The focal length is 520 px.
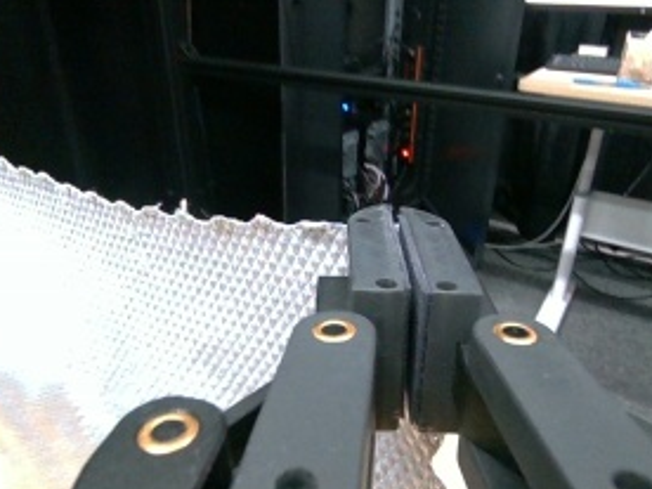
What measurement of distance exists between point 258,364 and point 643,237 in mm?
1509

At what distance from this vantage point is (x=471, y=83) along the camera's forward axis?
5.012 feet

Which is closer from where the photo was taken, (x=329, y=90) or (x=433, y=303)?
(x=433, y=303)

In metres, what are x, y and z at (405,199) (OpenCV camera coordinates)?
(0.307, -0.173, 1.965)

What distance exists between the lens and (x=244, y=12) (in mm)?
1307

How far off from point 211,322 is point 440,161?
1.768 m

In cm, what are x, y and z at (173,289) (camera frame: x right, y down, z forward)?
(-5.3, 1.6, 18.1)

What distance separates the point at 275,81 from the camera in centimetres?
115.4

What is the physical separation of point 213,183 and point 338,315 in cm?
153.1

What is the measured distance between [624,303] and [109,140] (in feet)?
5.259

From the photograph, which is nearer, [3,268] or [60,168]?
[3,268]

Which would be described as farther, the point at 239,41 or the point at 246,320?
the point at 239,41

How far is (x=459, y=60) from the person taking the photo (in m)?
1.600

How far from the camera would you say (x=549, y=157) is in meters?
1.752

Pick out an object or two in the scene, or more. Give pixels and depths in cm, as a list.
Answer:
- cloth (124,329): 19.2 cm

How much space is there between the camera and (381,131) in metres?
1.852

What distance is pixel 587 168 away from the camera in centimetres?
135.1

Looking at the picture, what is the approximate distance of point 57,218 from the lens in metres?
0.195
